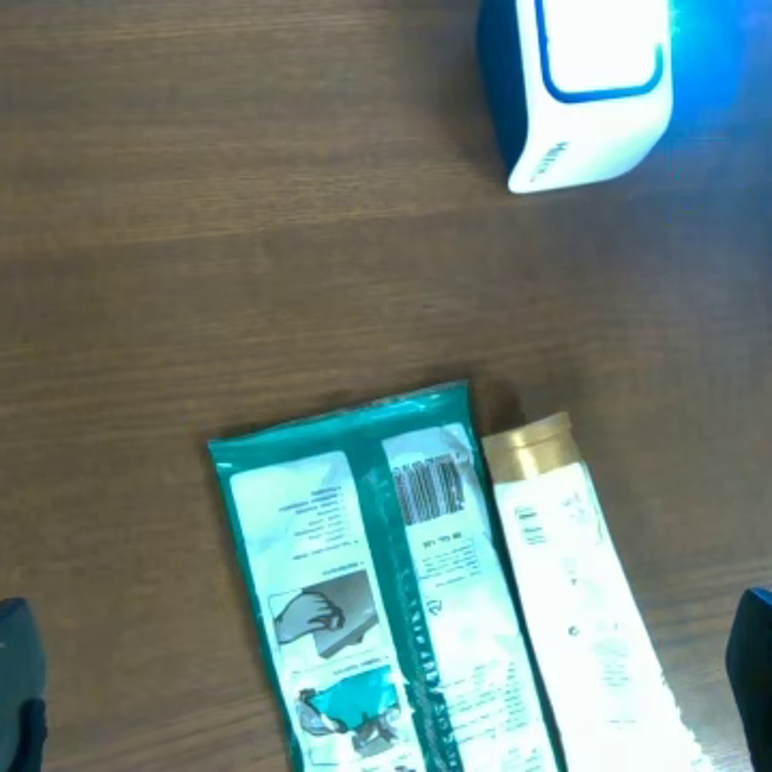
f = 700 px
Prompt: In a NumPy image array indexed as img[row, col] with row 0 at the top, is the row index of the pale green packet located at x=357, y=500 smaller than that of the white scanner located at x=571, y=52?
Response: no

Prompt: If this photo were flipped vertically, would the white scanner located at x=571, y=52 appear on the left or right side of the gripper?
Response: right

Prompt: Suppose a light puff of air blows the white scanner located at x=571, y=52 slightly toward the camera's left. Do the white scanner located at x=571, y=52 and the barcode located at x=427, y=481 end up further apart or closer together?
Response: closer together

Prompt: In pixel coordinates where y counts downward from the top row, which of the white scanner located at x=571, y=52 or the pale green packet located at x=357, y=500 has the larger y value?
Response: the pale green packet

